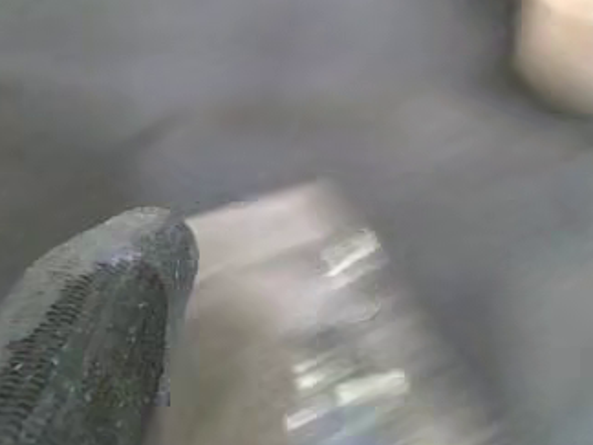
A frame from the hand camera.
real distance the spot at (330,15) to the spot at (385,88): 1.8 inches
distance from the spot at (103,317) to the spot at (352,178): 5.4 inches
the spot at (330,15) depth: 10.3 inches
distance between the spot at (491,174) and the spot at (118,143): 4.4 inches
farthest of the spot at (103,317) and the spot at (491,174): the spot at (491,174)
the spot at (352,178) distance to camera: 8.2 inches
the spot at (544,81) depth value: 8.9 inches
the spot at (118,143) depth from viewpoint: 9.1 inches
